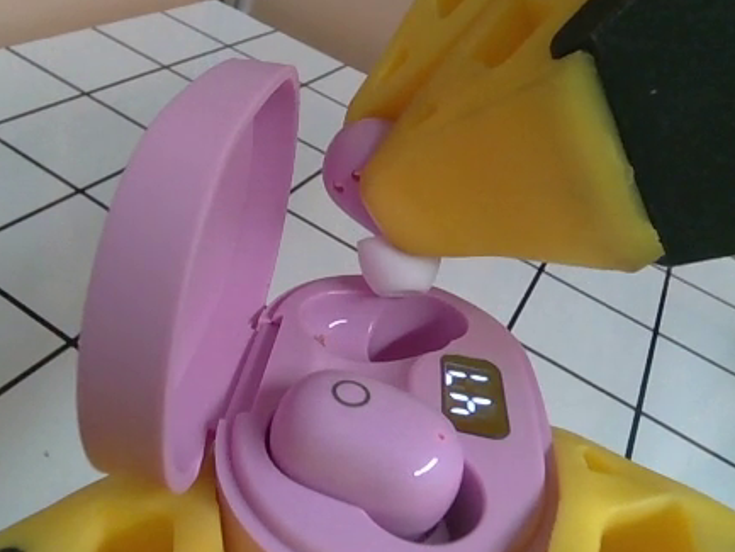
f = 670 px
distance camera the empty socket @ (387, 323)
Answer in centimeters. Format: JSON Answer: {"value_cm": 11}
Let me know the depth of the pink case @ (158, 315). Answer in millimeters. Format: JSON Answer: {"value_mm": 52}
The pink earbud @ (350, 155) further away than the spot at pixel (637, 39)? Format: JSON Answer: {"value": true}
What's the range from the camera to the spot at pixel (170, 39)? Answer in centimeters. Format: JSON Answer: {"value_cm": 68}
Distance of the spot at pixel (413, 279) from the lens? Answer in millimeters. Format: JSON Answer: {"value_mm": 101}
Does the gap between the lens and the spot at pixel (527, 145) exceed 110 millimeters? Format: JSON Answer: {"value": false}
